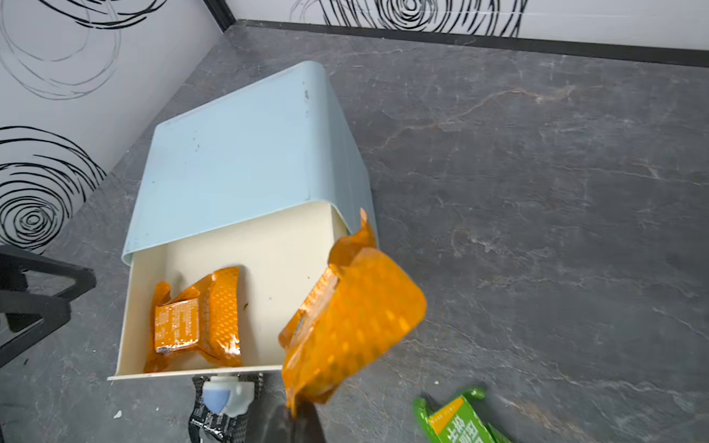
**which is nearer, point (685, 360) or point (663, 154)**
point (685, 360)

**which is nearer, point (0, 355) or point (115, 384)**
point (0, 355)

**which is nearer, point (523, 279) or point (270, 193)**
point (270, 193)

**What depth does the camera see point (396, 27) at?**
roughly 566 millimeters

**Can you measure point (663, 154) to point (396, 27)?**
roughly 368 millimeters

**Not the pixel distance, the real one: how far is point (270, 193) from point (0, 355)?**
roughly 198 millimeters

